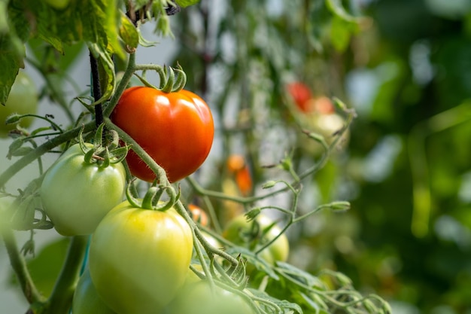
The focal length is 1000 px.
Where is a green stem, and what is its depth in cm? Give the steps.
Location: (121, 86)
Opposite edges: (105, 117), (135, 53)
Size in pixels = √((135 - 105)² + (117 - 53)²) = 71 px
True size ≈ 4.7 cm
Distance from the camera = focal length × true size / size in pixels = 1000 × 4.7 / 71 = 66.2 cm
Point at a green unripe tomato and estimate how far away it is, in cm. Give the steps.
Location: (80, 192)
Opposite edges: (50, 219), (120, 163)
Size in pixels = √((120 - 50)² + (219 - 163)²) = 90 px
True size ≈ 5.8 cm
Distance from the camera = focal length × true size / size in pixels = 1000 × 5.8 / 90 = 64.4 cm
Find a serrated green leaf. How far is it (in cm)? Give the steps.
Location: (129, 32)
Opposite edges: (122, 13), (135, 48)
Size in pixels = √((135 - 122)² + (48 - 13)²) = 37 px
True size ≈ 2.3 cm
Distance from the camera = focal length × true size / size in pixels = 1000 × 2.3 / 37 = 62.2 cm
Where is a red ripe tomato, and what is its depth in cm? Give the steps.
Location: (165, 130)
Opposite edges: (121, 97), (205, 159)
Size in pixels = √((205 - 121)² + (159 - 97)²) = 104 px
True size ≈ 7.5 cm
Distance from the camera = focal length × true size / size in pixels = 1000 × 7.5 / 104 = 72.1 cm
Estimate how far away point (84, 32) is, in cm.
58.2
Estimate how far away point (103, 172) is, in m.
0.643
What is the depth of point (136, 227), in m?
0.611
